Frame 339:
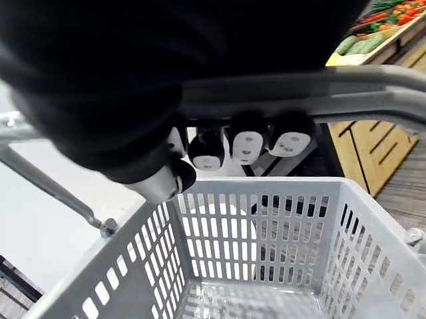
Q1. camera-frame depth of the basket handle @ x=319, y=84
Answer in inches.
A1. 2.6 inches

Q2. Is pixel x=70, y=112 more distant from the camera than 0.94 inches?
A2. yes

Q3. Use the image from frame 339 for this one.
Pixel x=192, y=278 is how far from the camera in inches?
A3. 13.5 inches

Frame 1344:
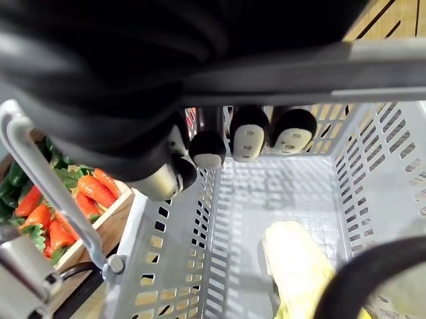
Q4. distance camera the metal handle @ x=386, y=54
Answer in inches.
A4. 2.1 inches

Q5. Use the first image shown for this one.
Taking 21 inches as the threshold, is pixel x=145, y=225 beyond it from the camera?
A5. no

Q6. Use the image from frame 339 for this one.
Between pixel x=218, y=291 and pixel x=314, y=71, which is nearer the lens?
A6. pixel x=314, y=71

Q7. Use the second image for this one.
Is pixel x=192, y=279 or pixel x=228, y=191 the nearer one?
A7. pixel x=192, y=279

